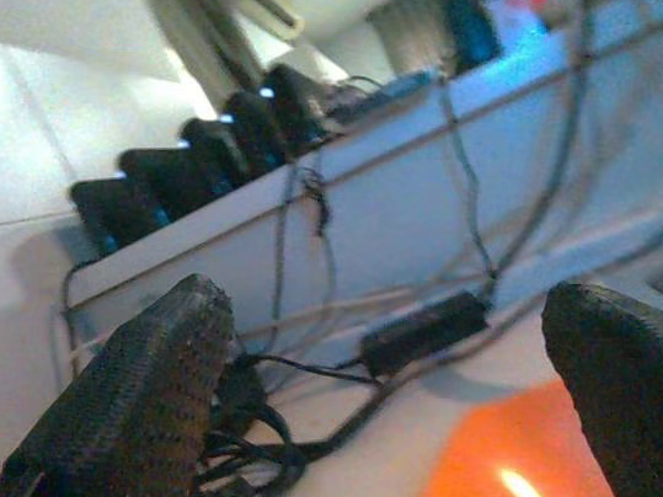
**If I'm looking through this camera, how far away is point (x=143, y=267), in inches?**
About 24.2 inches.

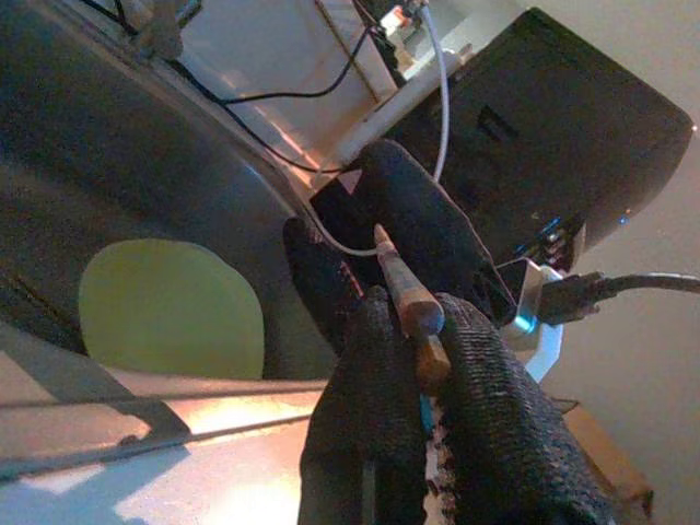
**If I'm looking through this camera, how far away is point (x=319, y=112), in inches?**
About 25.2 inches.

